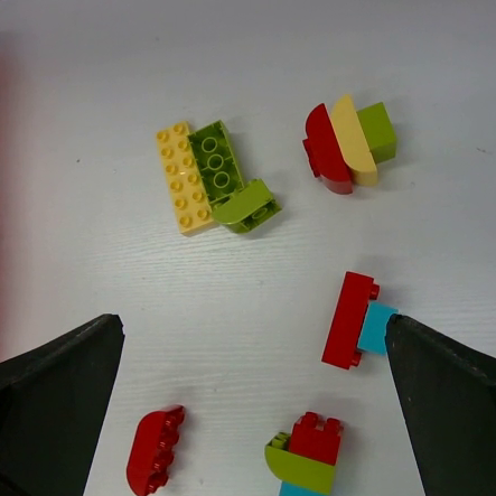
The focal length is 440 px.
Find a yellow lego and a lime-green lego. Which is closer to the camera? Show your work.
Yellow lego: pixel (189, 197), depth ≈ 36.0 cm
Lime-green lego: pixel (373, 118), depth ≈ 30.7 cm
Compare the depths: 30.7 < 36.0
Closer to the camera: lime-green lego
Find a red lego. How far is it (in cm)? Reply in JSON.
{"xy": [157, 432], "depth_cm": 31.6}
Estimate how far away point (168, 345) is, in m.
0.356
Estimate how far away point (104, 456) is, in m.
0.356
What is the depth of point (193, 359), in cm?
34.8
